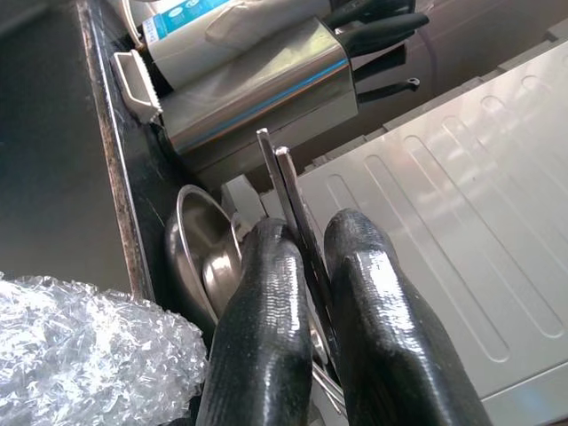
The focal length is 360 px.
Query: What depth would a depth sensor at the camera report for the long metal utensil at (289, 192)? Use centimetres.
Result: Roughly 8.8 centimeters.
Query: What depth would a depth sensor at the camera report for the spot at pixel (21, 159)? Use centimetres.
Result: Roughly 30.8 centimeters.
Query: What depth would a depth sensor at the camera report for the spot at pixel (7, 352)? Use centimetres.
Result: Roughly 9.8 centimeters.
